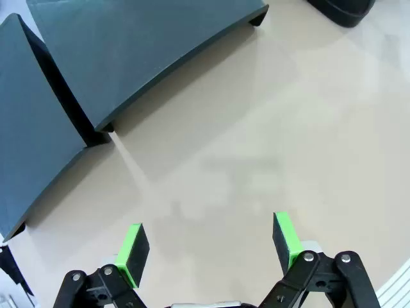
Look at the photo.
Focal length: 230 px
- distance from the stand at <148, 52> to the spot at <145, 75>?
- 0.024 meters
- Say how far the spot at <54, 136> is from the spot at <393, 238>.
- 0.406 meters
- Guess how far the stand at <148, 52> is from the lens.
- 0.200 meters
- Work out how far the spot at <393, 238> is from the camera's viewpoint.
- 0.207 meters
